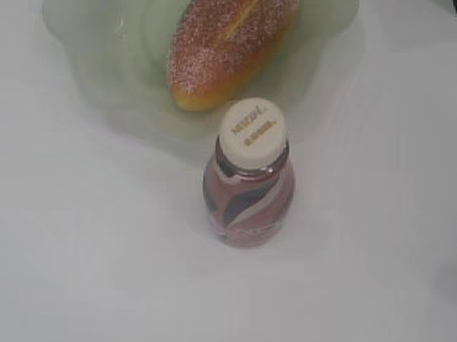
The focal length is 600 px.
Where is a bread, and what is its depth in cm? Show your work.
Position in the image: (235, 23)
Endpoints: (186, 9), (267, 63)
Apparent size = √((267 − 186)² + (63 − 9)²) = 97 px
Physical size ≈ 6.7 cm
Depth = focal length × physical size / apparent size = 600 × 6.7 / 97 = 41.4 cm
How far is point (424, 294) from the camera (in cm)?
41.8
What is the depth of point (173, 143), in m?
0.46
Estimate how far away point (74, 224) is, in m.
0.46
